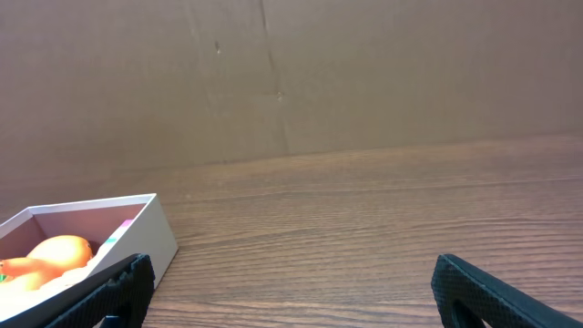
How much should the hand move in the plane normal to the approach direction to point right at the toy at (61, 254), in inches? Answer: The sideways and vertical offset from the gripper's axis to the toy at (61, 254) is 11 in left and 7 in down.
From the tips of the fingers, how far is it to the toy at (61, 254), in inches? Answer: The Euclidean distance from the gripper fingertips to the toy at (61, 254) is 15 in.
